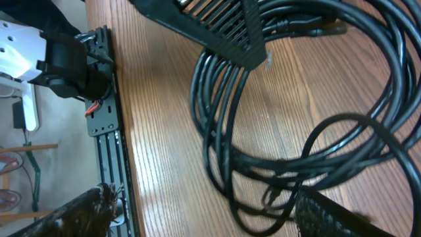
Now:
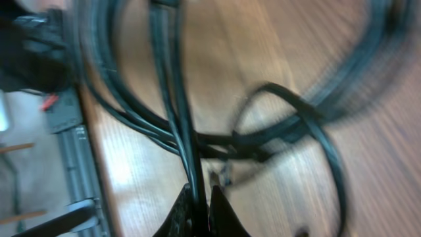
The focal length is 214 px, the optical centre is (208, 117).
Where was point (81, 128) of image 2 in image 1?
[116, 133]
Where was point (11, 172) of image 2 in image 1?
[33, 170]
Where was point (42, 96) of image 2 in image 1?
[85, 102]
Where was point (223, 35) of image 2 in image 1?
hidden
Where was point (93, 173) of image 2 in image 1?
[123, 175]
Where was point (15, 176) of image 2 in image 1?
[36, 174]
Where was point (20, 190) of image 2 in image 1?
[39, 188]
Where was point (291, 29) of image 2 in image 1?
[314, 57]
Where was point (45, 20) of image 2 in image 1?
[92, 36]
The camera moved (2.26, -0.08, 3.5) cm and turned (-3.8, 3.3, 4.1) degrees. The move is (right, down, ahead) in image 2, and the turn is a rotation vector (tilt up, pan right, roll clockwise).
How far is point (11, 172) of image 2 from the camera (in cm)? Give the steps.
Match in image 1: (33, 170)
Lens distortion: small
Without the rotation = (33, 170) rotated by (3.8, -3.3, -4.1) degrees = (19, 171)
Disparity in x = 19 - 11 = 8 px, too small to triangulate
Depth ≈ 136.3 cm
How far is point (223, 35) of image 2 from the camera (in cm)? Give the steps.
Match in image 1: hidden, so can't triangulate
Depth ≈ 37.7 cm
